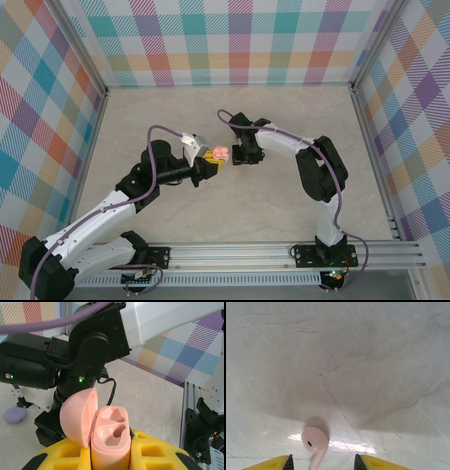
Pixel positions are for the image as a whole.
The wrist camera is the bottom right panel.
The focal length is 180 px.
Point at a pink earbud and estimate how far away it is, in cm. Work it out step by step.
Position in the image: (314, 444)
Edge pixels: (306, 449), (328, 443)
Span in pixels = sqrt((328 - 306)**2 + (449 - 443)**2) = 23 px
Actual span ~ 1.5 cm
Depth = focal length * actual span / span in pixels = 180 * 1.5 / 23 = 11.7 cm
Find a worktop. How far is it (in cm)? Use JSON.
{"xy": [382, 355], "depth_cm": 9.5}
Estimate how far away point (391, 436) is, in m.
0.109
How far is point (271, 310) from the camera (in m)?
0.096
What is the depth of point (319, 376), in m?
0.104
